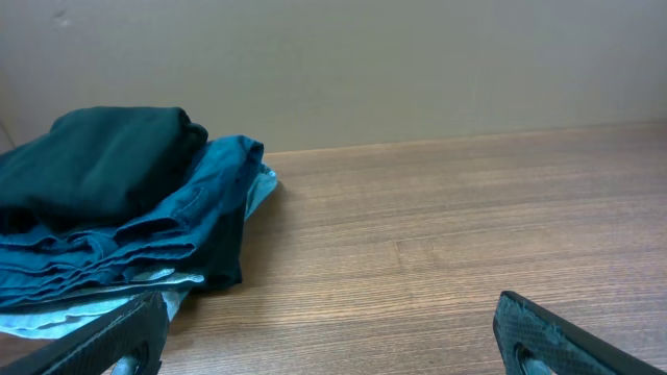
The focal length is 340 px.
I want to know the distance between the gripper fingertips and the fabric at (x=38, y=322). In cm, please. roughly 30.8 cm
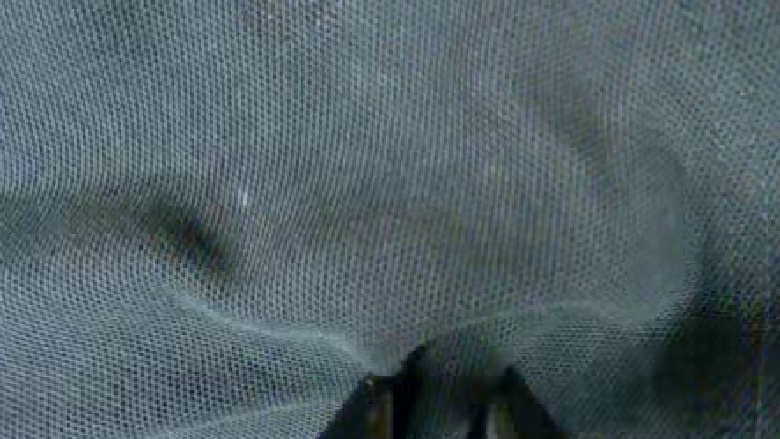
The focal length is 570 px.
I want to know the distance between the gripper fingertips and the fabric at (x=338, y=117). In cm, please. roughly 4.9 cm
